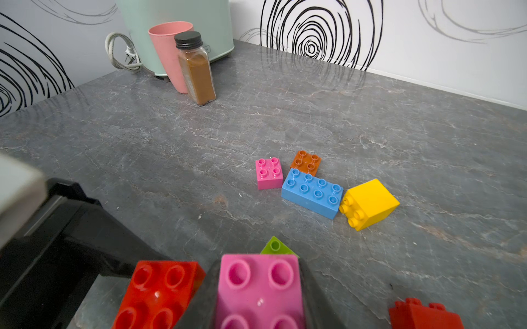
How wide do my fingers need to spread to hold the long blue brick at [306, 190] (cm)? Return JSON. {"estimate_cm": 3.4}
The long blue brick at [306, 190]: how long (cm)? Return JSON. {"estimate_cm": 6.2}
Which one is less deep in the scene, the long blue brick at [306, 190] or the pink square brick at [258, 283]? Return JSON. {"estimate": "pink square brick"}
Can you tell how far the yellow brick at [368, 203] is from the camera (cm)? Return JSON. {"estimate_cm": 18.3}
